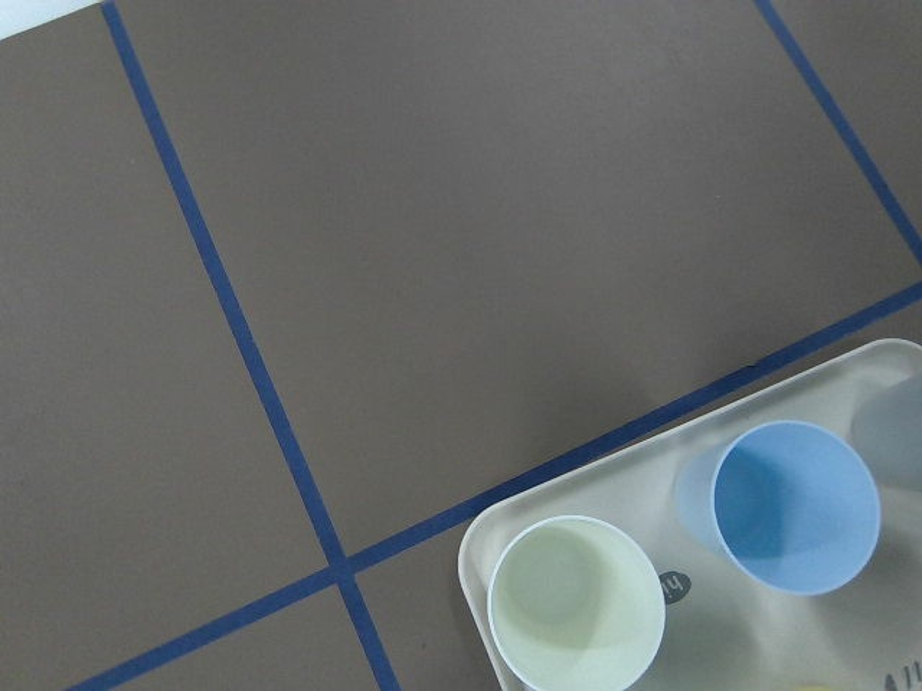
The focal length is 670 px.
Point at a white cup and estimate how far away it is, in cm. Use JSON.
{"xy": [574, 596], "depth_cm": 36.7}
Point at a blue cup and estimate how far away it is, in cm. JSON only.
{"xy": [782, 500], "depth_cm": 36.3}
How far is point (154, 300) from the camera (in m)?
0.40
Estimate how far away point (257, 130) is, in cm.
42.1
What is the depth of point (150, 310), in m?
0.40
